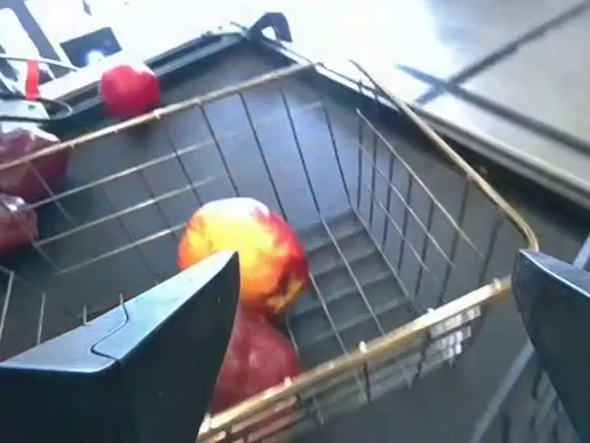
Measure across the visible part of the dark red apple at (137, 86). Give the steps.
True size ≈ 6.8 cm
Edge pixels: (101, 99), (158, 80)
Size in the image = √((158 − 101)² + (99 − 80)²) = 60 px
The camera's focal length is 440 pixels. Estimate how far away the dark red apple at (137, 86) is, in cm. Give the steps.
Depth = focal length × true size / size in the image = 440 × 6.8 / 60 = 49.9 cm
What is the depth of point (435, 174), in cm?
41.6
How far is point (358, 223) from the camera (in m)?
0.391
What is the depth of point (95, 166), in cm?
50.5
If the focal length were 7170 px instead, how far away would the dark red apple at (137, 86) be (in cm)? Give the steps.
Depth = focal length × true size / size in the image = 7170 × 6.8 / 60 = 812.6 cm
